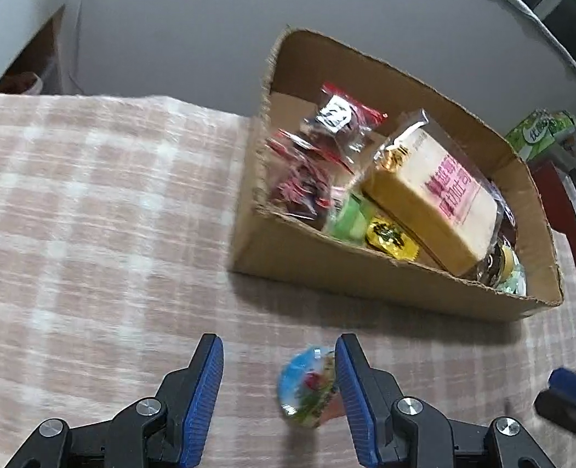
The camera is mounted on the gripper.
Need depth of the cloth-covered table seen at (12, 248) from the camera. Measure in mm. 137 millimeters
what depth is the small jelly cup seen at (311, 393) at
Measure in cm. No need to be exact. 15 centimeters
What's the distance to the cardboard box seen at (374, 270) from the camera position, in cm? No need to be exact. 15 centimeters
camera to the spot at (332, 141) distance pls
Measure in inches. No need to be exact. 8 inches
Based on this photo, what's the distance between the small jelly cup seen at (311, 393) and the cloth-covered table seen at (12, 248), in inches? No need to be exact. 7 inches
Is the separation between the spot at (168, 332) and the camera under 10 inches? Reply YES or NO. YES
